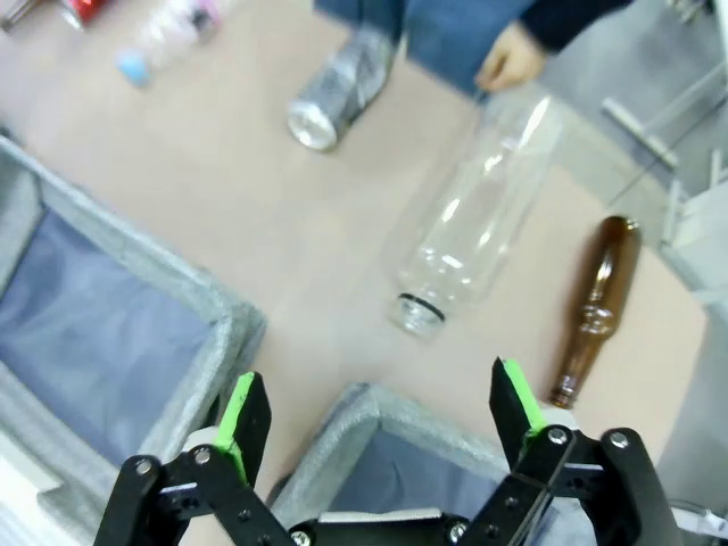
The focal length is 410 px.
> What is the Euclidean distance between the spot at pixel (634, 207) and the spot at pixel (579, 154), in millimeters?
About 332 mm.
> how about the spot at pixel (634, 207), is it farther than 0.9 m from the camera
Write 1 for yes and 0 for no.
1
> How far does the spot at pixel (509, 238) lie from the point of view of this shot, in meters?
About 0.373 m.
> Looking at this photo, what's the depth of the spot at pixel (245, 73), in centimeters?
About 37.5 cm.
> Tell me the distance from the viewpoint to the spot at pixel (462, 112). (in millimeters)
About 399 mm.
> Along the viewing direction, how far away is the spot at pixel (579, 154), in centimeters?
About 143.4 cm.
